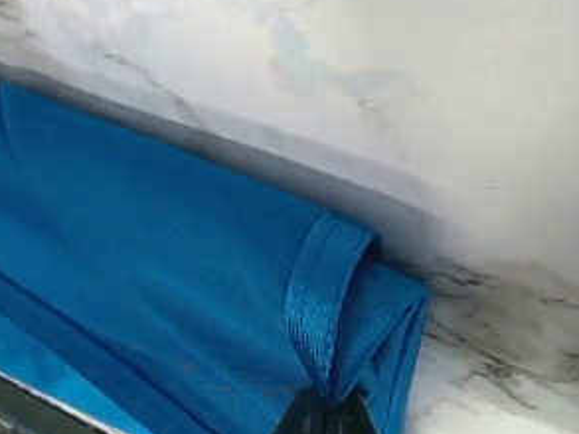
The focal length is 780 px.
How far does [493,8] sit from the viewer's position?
9.2 cm

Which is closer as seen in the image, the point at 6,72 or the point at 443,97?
the point at 443,97

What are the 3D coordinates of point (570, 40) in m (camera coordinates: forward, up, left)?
(0.089, 0.020, -0.032)

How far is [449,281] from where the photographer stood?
133mm

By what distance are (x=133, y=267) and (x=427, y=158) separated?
67mm

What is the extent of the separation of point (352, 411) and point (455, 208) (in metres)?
0.04

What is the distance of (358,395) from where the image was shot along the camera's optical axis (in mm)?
135

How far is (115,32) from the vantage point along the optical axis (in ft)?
0.45

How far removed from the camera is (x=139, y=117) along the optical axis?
151 mm

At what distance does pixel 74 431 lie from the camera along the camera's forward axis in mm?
398

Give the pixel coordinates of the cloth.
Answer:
[80, 243]

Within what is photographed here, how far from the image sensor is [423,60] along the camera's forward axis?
4.06 inches

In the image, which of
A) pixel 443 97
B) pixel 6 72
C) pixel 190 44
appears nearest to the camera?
pixel 443 97

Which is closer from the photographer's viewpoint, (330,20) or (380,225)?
(330,20)

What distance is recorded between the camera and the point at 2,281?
0.21m

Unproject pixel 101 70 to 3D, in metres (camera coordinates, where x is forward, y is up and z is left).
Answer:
(0.146, 0.026, 0.033)

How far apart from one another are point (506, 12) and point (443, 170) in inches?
1.16

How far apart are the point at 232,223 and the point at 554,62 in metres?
0.07
